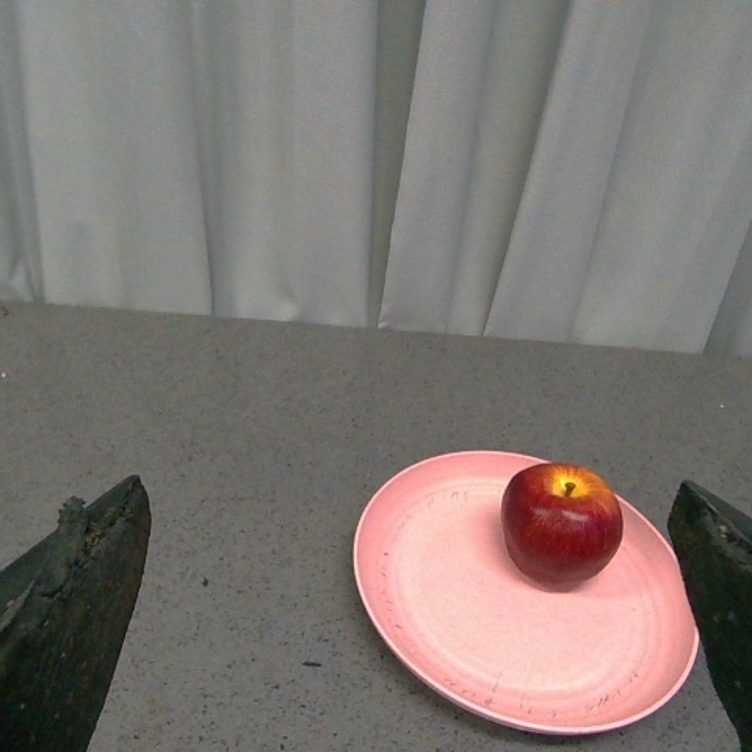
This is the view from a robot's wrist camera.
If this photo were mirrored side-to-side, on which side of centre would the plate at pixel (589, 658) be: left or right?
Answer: Left
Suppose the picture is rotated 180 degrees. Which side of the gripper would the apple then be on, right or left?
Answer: Left
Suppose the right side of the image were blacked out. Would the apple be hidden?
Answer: Yes
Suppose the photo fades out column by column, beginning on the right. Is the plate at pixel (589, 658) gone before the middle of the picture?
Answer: Yes
